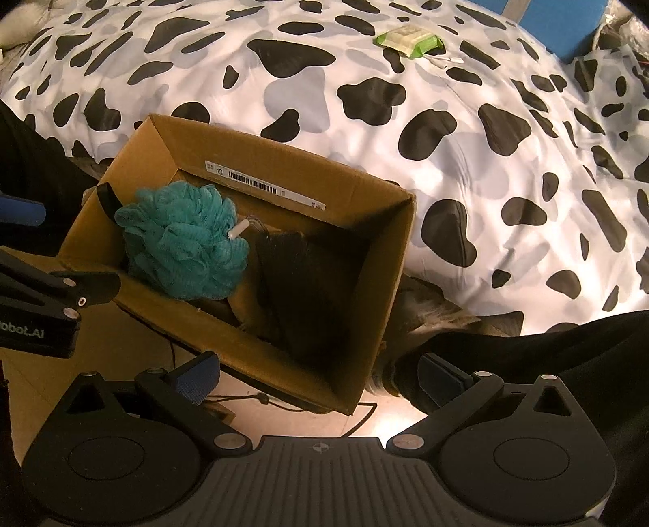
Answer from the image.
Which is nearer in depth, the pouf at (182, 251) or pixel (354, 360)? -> pixel (354, 360)
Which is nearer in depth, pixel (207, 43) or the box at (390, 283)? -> the box at (390, 283)
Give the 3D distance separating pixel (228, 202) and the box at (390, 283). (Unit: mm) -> 177 millimeters
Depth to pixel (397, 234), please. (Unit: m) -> 0.224 meters
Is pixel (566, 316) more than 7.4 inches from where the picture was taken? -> yes
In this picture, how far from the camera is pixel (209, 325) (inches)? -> 9.1 inches
